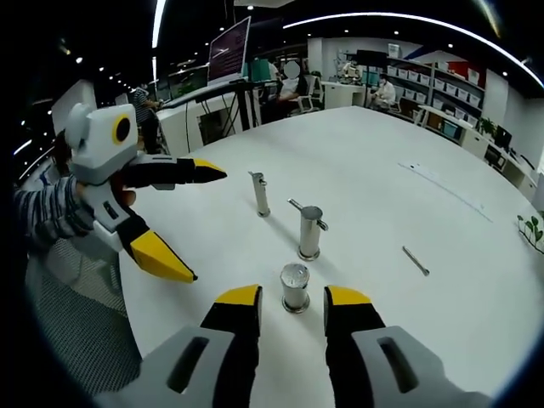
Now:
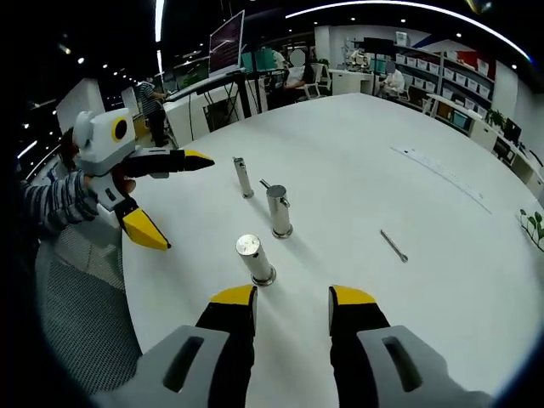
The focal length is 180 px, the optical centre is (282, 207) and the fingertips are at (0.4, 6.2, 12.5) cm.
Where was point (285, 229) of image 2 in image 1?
[312, 252]
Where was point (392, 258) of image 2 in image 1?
[415, 273]
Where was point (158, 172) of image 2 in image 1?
[163, 183]
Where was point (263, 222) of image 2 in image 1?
[285, 243]
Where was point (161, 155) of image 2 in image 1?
[166, 164]
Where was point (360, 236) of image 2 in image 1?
[383, 253]
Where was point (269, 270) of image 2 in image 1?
[305, 298]
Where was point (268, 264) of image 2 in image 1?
[305, 291]
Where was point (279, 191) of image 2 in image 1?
[315, 213]
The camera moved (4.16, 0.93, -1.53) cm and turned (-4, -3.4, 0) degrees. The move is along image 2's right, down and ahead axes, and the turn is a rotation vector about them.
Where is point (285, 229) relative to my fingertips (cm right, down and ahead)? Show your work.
Match in image 1: (312, 252)
Lens distortion: small
Without the rotation = (312, 252) rotated by (4, 3.4, 0) degrees = (323, 239)
Disparity in x = 323 − 285 = 38 px
Pixels from centre = 323 − 282 = 41 px
Depth = (focal length × move right − pixels from centre × move ahead) / disparity = (180 × 4.16 − 41 × (-1.53)) / 38 = (748.8 − (-62.73)) / 38 = 811.53 / 38 = 21.4 cm
Right of the camera = (x − centre x) × depth / focal length = (285 − 282) × 21.4 / 180 = 0.4 cm
Down from the camera = (y − centre y) × depth / focal length = (229 − 207) × 21.4 / 180 = 2.6 cm
From the fingertips = (right, down, depth) − fingertips = (0.4, 2.6, 21.4) − (0.4, 6.2, 12.5) = (0.0, -3.6, 8.9) cm
Between the fingers? no
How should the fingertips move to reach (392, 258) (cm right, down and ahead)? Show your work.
Match in image 1: (415, 273)
Lens distortion: too large to triangulate
Depth by eye ≈ 17.4 cm
Right of the camera ≈ 12.5 cm
Down from the camera ≈ 5.8 cm
From the fingertips = (right, down, depth) − fingertips = (12.5, 5.8, 17.4) − (0.4, 6.2, 12.5) = (12.1, -0.4, 4.9) cm
Between the fingers? no
